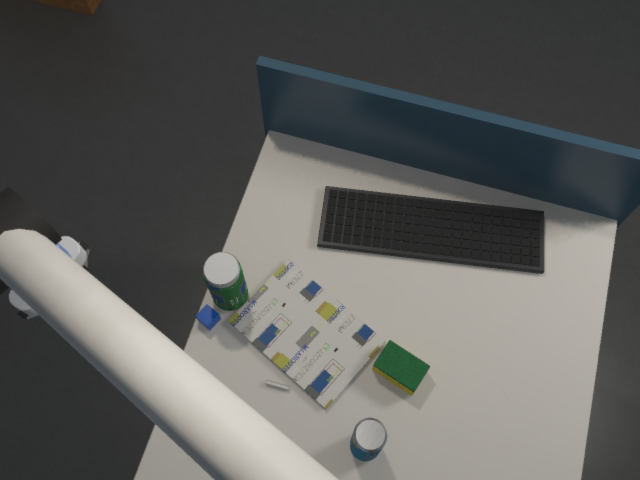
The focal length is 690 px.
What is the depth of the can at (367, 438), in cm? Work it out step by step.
Physical size ≈ 4.9 cm
Edges: (353, 432), (382, 446)
Size in pixels = √((382 - 353)² + (446 - 432)²) = 32 px
Depth = focal length × physical size / size in pixels = 690 × 4.9 / 32 = 105.7 cm
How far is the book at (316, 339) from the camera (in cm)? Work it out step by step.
Physical size ≈ 23.7 cm
Edges: (260, 289), (355, 375)
Size in pixels = √((355 - 260)² + (375 - 289)²) = 128 px
Depth = focal length × physical size / size in pixels = 690 × 23.7 / 128 = 127.8 cm
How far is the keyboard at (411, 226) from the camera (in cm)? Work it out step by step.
Physical size ≈ 43.2 cm
Edges: (321, 216), (543, 242)
Size in pixels = √((543 - 321)² + (242 - 216)²) = 224 px
Depth = focal length × physical size / size in pixels = 690 × 43.2 / 224 = 133.1 cm
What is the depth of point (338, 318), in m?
1.267
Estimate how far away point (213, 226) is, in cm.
235.5
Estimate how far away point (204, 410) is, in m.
0.528
